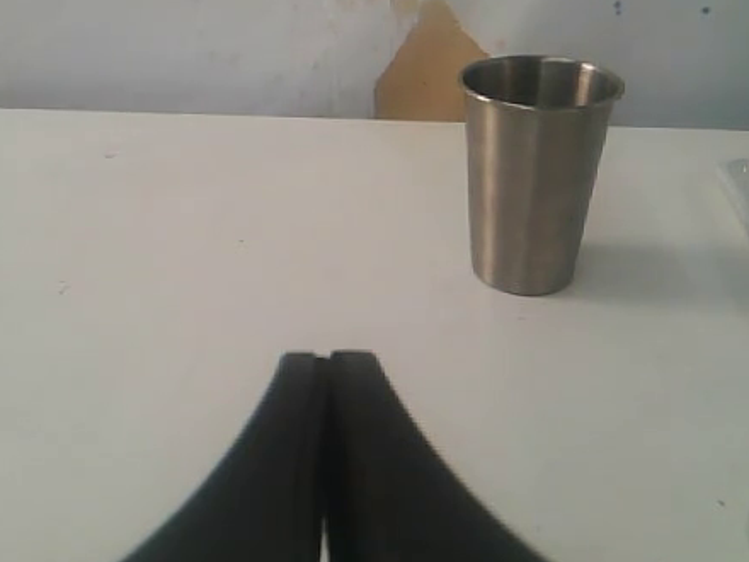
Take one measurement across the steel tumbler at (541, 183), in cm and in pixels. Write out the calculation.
Real size ≈ 14.0 cm
Edges: (541, 55), (541, 295)
Size in pixels = 295 - 55 = 240 px
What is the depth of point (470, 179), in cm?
47.5
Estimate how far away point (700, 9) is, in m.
0.694
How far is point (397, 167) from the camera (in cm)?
63.6
